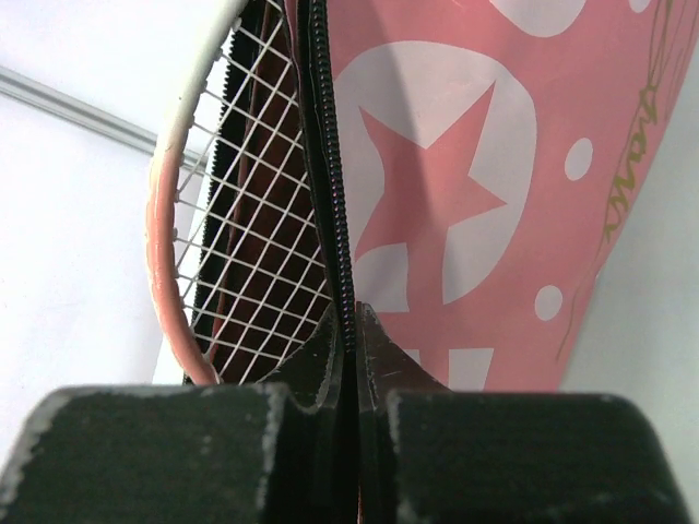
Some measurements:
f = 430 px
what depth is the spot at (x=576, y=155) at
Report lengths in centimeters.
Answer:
About 22 cm.
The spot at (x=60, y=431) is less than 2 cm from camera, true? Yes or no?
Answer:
No.
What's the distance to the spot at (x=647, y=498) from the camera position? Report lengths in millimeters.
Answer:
About 30 mm.
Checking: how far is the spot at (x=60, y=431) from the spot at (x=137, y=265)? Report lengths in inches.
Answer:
About 31 in.
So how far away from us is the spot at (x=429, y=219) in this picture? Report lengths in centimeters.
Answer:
About 20 cm.
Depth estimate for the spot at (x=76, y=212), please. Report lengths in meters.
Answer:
About 0.68 m.
